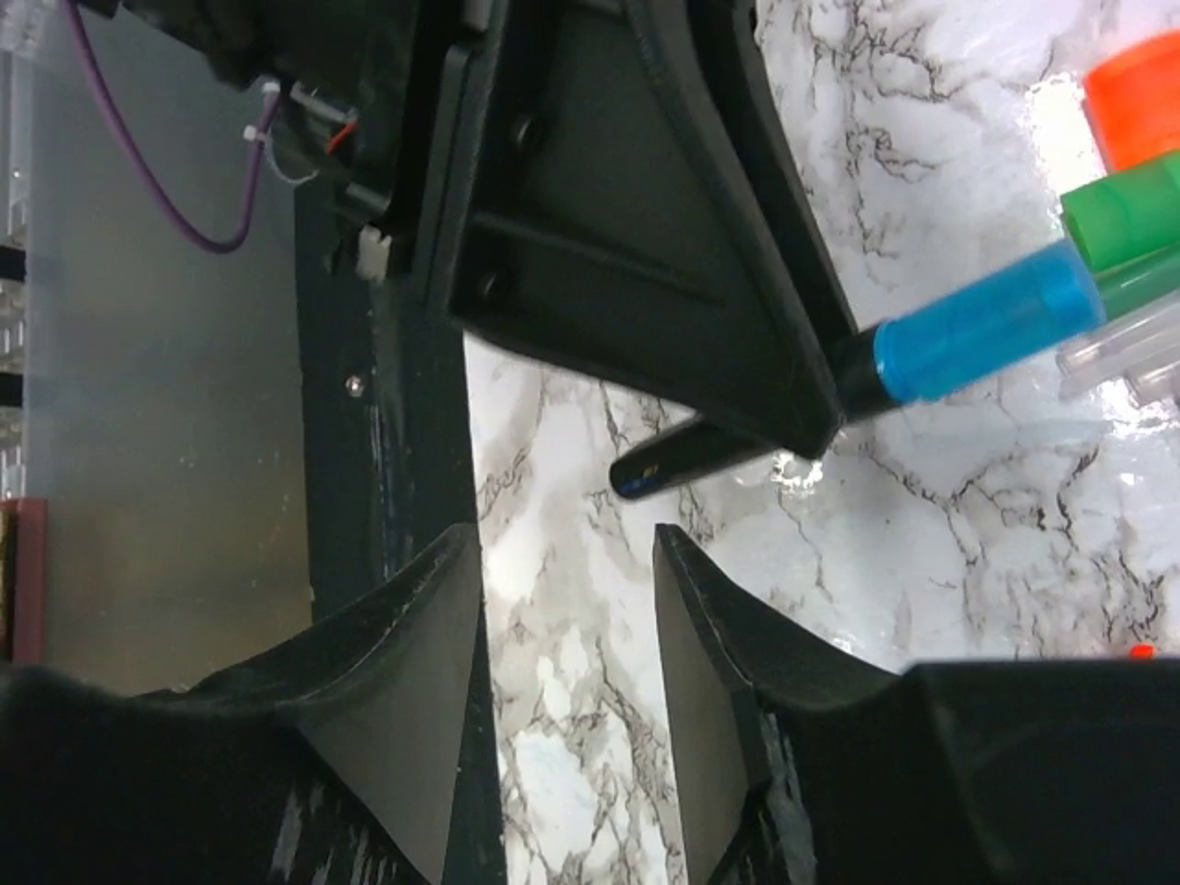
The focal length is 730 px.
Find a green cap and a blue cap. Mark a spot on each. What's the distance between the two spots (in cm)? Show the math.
Green cap: at (1120, 220), depth ≈ 20.5 cm
Blue cap: at (1038, 303), depth ≈ 11.5 cm
Gap across the image ≈ 9.0 cm
Depth gap = 20.5 - 11.5 = 9.0 cm
Distance = √(gap across the image² + depth gap²) = √(9.0² + 9.0²) = 12.7 cm
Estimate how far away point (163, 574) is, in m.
0.484
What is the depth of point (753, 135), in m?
0.148
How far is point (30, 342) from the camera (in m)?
0.631
